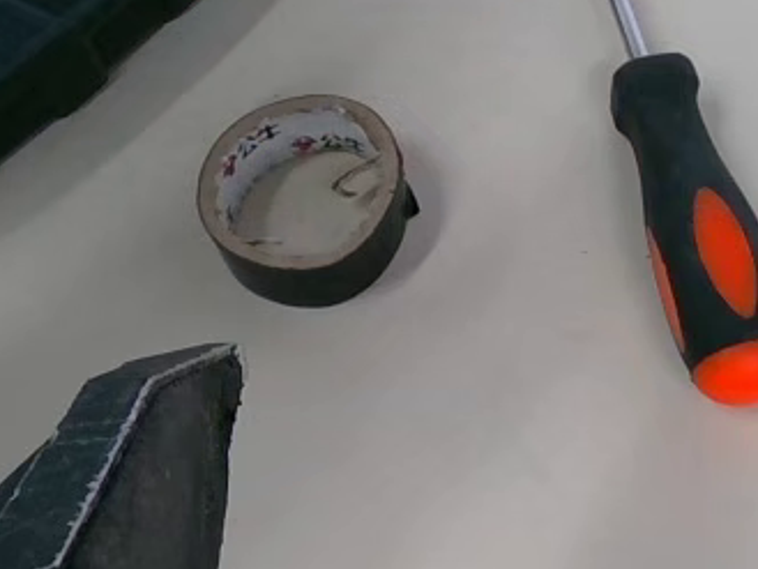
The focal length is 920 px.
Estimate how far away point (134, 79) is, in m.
0.260
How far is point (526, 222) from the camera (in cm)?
23.2
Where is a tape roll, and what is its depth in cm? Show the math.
Location: (307, 196)
Edges: (261, 106), (356, 296)
Apparent size = √((356 - 261)² + (296 - 106)²) = 212 px
Real size ≈ 5.5 cm
Depth = focal length · real size / apparent size = 920 · 5.5 / 212 = 23.9 cm
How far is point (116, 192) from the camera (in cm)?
24.4
